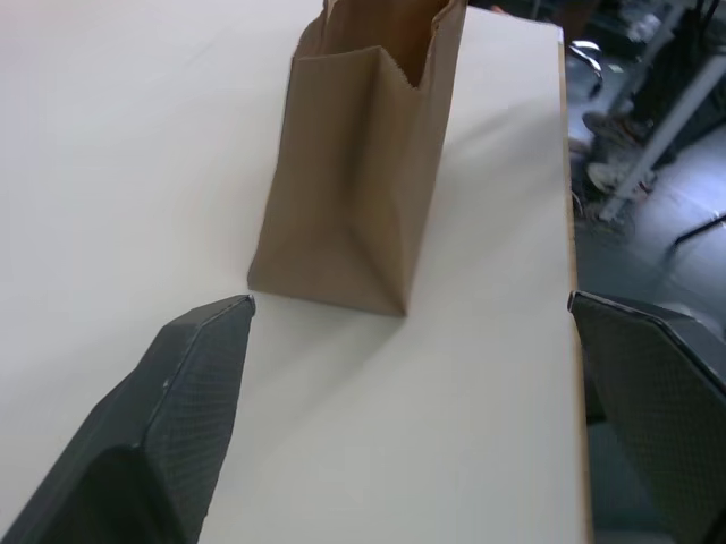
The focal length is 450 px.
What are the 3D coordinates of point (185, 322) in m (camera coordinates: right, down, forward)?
(-0.031, 0.008, 0.077)

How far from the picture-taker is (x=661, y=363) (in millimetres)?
70

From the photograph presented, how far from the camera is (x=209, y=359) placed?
74mm

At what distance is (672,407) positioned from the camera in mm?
68

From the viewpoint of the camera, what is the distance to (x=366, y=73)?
181 millimetres

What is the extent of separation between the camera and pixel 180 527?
0.201 ft

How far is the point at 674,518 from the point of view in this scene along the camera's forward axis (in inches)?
2.65

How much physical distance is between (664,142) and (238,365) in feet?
4.07

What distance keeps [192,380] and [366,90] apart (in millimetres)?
154

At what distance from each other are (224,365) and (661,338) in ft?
0.24

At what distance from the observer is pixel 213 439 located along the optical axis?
7.3cm

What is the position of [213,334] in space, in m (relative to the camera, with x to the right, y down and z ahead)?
(-0.026, 0.010, 0.077)

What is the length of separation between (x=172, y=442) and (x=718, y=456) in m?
0.07

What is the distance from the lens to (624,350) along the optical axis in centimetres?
8.0

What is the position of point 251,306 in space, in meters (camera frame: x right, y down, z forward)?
(-0.026, 0.007, 0.104)

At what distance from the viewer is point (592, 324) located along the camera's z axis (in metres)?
0.09
